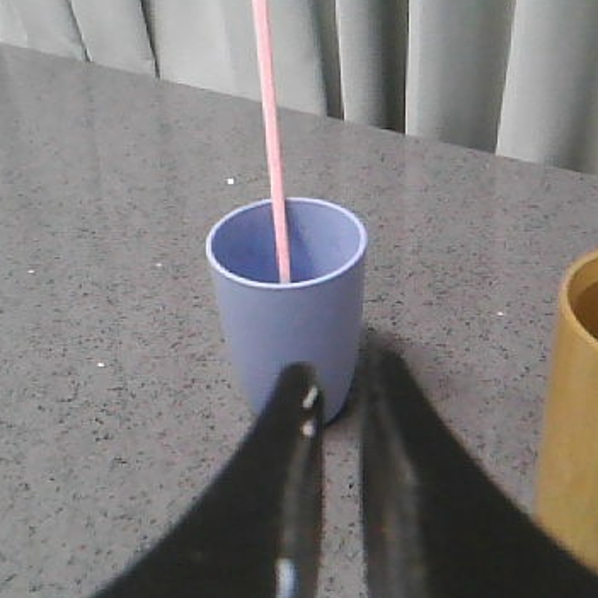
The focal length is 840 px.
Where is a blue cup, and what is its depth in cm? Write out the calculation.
Pixel: (304, 321)
Endpoints: (219, 301), (360, 312)
Size in pixels = √((360 − 219)² + (312 − 301)²) = 141 px
True size ≈ 6.8 cm
Depth = focal length × true size / size in pixels = 840 × 6.8 / 141 = 40.5 cm
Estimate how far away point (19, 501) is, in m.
0.403
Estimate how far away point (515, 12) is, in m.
0.642
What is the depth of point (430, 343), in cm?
49.6
